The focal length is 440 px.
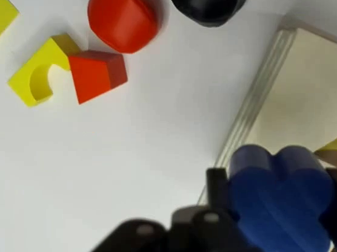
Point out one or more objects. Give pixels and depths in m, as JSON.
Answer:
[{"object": "four-lobed blue block", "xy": [280, 213], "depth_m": 0.152}]

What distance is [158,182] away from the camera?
42.1 cm

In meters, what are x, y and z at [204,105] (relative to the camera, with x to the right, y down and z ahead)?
(0.032, -0.018, 0.388)

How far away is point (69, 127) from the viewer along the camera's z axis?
1.402 ft

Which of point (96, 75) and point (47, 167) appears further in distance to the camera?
point (47, 167)

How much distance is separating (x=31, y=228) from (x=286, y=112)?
0.34m

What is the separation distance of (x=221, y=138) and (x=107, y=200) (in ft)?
0.44

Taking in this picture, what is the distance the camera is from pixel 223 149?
245 millimetres

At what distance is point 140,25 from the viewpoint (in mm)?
342

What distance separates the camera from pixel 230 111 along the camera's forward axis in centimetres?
38.4

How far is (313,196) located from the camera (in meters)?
0.15

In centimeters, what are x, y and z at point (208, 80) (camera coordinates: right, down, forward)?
(3.4, -3.9, 38.1)

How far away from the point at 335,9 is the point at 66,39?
22.3cm

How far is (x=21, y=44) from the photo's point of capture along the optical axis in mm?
415

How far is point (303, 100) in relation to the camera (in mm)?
235

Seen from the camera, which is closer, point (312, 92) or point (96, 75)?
point (312, 92)

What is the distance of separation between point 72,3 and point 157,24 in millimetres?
87

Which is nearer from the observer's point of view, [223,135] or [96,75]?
[96,75]
